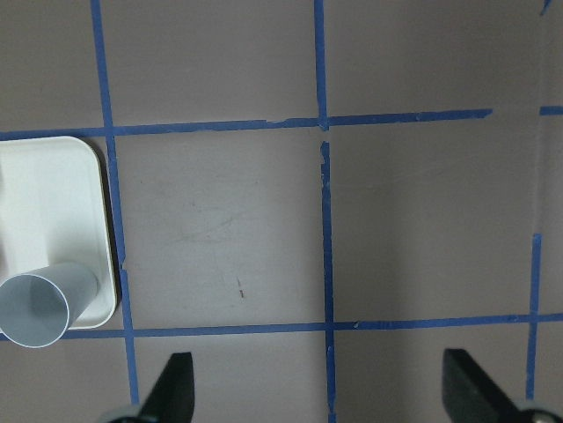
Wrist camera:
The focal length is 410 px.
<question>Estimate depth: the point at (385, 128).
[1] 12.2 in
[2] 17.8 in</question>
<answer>2</answer>
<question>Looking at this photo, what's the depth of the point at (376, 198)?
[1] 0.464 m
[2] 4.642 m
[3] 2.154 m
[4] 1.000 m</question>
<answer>1</answer>
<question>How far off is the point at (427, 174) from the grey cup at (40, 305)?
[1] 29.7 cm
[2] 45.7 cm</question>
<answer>2</answer>
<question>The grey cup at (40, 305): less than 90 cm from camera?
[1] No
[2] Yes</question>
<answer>2</answer>
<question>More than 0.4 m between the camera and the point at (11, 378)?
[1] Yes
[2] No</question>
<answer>1</answer>
